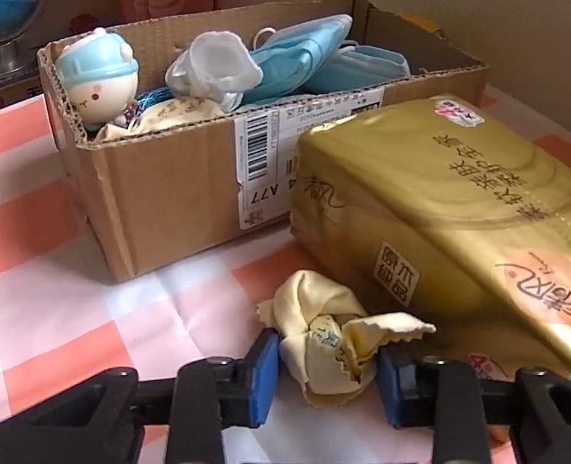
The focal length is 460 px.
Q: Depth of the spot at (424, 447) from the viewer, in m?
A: It's 0.143 meters away.
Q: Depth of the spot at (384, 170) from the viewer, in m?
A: It's 0.157 meters away.
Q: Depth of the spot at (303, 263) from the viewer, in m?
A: It's 0.205 meters away.
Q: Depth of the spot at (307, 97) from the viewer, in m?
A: It's 0.182 meters away.
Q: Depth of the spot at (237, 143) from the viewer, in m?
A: It's 0.173 meters away.
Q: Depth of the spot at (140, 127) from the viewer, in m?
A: It's 0.209 meters away.
